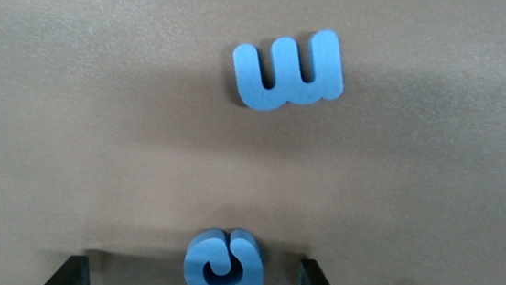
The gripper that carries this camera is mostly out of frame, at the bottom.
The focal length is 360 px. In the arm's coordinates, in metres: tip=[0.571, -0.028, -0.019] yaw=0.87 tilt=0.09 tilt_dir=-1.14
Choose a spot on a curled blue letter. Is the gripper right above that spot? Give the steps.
Curled blue letter: at (224, 268)
Going straight down, the gripper lands at: (193, 275)
Offset right in the image ≈ 0.015 m
Offset up in the image ≈ 0.015 m
Image right, in the arm's axes = (cos(yaw), sin(yaw)) = (cos(0.87), sin(0.87)) = (0.645, 0.764)
Image up, in the arm's axes = (-sin(yaw), cos(yaw)) = (-0.764, 0.645)
Move = offset right * image right + offset up * image up = 0.015 * (0.645, 0.764) + 0.015 * (-0.764, 0.645) = (-0.002, 0.021) m
New position = tip + move = (0.571, -0.028) + (-0.002, 0.021) = (0.569, -0.007) m
Distance to move = sqrt((-0.002)^2 + 0.021^2) = 0.021 m
Lined up (within 0.02 m)? 0.021 >= 0.02, so no
